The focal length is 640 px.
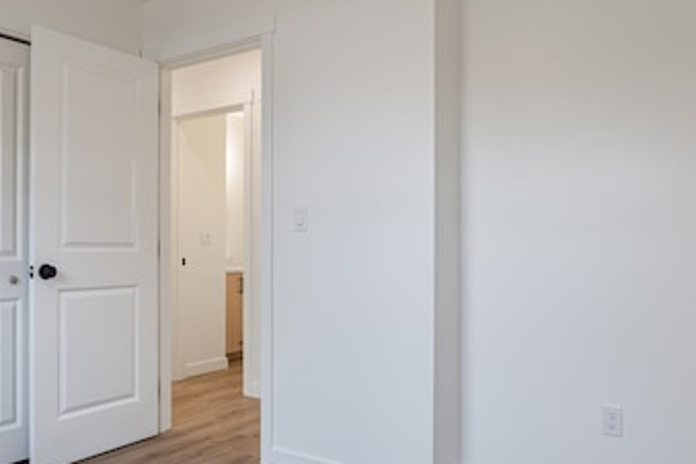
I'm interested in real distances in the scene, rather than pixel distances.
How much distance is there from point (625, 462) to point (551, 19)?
5.75ft

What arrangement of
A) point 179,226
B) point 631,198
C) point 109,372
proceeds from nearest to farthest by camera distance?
point 631,198, point 109,372, point 179,226

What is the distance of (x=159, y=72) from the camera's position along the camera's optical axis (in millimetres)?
3466

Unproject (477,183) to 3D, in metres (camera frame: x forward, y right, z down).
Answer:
(2.88, 0.54, -0.20)

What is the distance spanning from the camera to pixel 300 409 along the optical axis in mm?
2964

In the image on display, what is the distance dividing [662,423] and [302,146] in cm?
181

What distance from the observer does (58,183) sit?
289cm

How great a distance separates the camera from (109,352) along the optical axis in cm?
312

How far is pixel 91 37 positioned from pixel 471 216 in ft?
6.89

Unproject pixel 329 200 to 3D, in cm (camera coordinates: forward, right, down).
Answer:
(291, -9, -14)

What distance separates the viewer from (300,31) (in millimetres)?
3004

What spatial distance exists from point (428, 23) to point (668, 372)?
1605 mm

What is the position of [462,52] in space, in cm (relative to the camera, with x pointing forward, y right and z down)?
(293, 48, -78)

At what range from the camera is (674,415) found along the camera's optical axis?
8.19 ft

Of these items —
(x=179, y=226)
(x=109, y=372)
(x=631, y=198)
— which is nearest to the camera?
(x=631, y=198)

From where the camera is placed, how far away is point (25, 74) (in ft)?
9.64

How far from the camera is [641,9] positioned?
259 centimetres

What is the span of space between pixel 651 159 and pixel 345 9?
1.37 m

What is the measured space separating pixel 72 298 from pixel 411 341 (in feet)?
5.25

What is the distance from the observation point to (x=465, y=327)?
288 centimetres

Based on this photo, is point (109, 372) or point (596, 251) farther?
point (109, 372)

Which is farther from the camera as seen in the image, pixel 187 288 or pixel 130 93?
pixel 187 288
